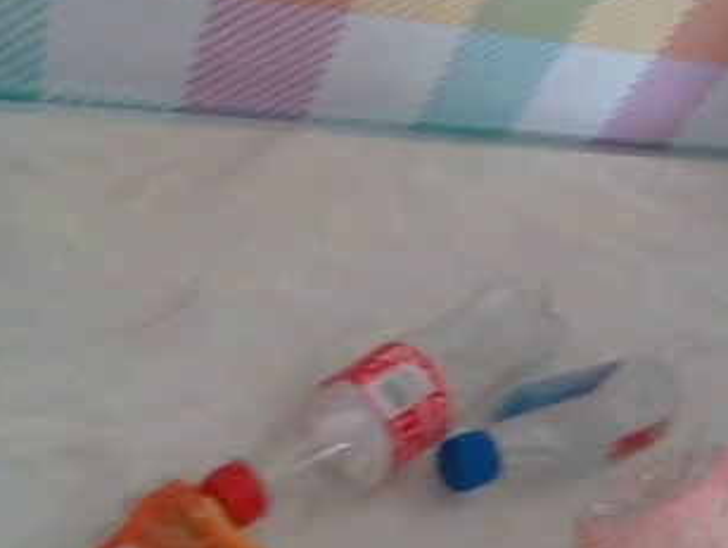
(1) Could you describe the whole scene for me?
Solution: Clear plastic bottles lie on their sides on a pale, faintly marbled surface, along with something orange and something pink at the lower edges. A strip of pastel checked material runs across the top. The picture is rather blurry.
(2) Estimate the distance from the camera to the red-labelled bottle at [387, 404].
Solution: 45.1 centimeters
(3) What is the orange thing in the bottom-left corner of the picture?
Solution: Something crumpled and orange, possibly a wrapper
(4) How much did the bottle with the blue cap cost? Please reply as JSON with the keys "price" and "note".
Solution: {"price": null, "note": "The photo doesn't show what the bottle cost, so I can't tell."}
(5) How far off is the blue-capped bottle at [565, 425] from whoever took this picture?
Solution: 51.1 centimeters
